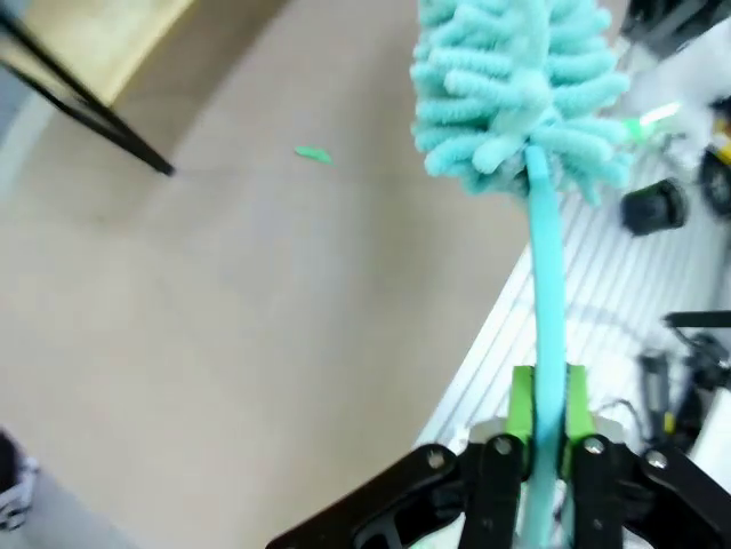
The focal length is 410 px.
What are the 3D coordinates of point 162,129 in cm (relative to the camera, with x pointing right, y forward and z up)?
(-22.2, 37.0, 17.3)

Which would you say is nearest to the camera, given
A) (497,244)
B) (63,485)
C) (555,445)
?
(555,445)

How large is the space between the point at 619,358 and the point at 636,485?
0.511m

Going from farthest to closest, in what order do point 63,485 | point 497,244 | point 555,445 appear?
point 497,244 > point 63,485 > point 555,445

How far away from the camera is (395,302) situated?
16.38 inches

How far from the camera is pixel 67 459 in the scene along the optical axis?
31.1 cm

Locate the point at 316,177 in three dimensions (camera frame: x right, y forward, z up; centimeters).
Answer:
(-5.9, 41.2, 12.2)

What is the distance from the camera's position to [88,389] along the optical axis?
1.074 ft

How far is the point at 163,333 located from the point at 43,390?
0.495ft

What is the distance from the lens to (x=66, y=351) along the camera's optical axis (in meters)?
0.324

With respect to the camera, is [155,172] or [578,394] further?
[155,172]

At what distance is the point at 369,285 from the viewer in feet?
1.353

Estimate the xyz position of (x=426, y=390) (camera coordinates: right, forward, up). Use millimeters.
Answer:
(53, 408, -96)

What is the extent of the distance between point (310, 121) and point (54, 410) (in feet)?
1.328

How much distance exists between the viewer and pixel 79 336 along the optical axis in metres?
0.330

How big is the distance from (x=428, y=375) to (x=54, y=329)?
386mm

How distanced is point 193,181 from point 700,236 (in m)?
0.843

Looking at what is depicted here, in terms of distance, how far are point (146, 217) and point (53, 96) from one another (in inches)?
7.67

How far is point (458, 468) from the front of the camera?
101 mm

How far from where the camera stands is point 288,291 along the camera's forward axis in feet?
1.286

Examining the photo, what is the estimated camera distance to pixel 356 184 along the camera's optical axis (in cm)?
42.3

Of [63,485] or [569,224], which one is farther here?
[569,224]

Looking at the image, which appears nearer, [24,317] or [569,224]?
[24,317]
